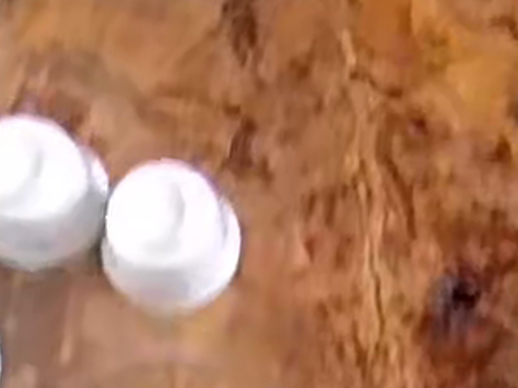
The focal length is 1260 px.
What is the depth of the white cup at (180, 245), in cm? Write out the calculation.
Edges: (171, 159), (171, 313)
Real span ≈ 5.6 cm
Span in the image = 313 - 159 = 154 px
Distance = focal length · real span / span in the image = 1260 · 5.6 / 154 = 45.8 cm
